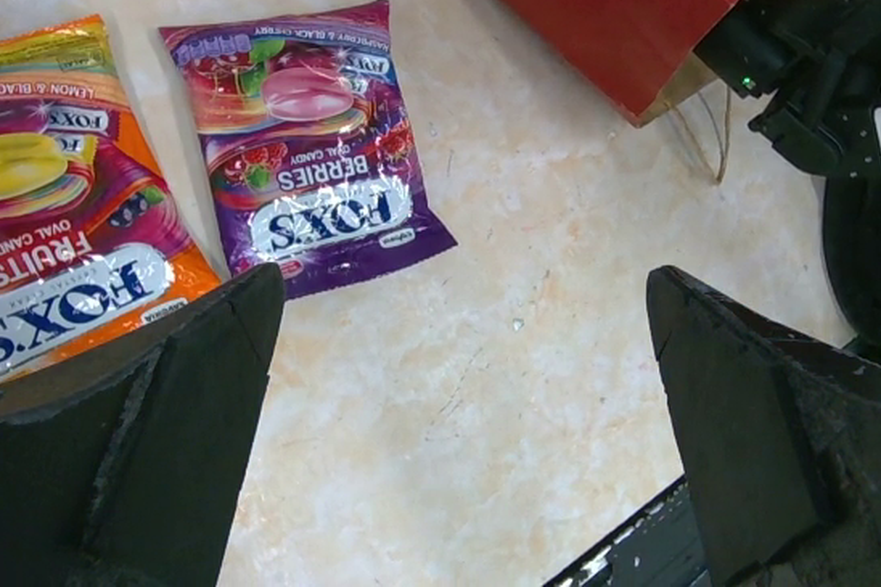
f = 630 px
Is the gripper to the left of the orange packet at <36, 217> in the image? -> No.
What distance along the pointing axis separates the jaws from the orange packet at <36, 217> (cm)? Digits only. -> 10.0
